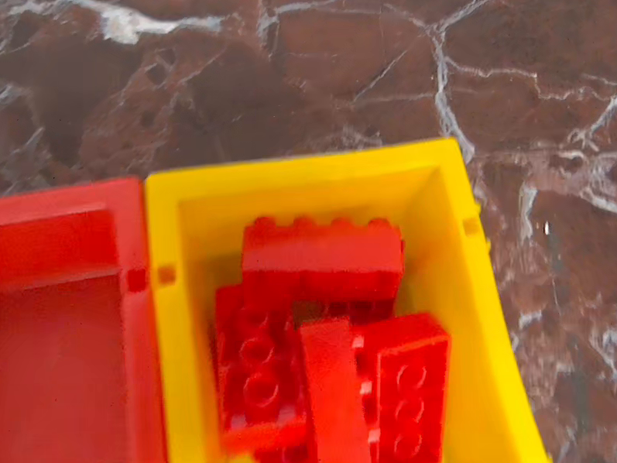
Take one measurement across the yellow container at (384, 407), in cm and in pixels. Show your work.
Physical size ≈ 12.1 cm
Edges: (166, 426), (526, 396)
Size in the image = √((526 - 166)² + (426 - 396)²) = 361 px
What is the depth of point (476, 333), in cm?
19.4
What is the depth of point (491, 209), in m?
0.29
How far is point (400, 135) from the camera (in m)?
0.29
